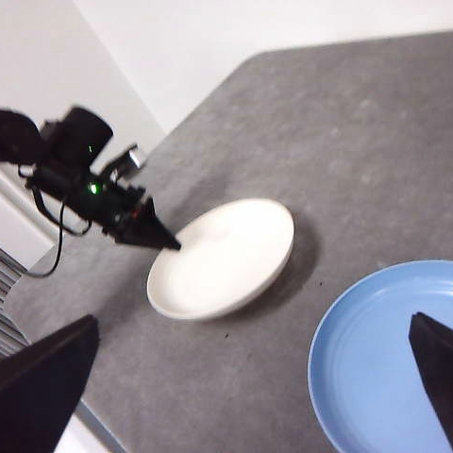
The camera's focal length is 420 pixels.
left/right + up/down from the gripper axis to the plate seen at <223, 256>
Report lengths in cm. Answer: left 4.1; down 16.8
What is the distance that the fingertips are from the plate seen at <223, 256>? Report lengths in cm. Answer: 43.6
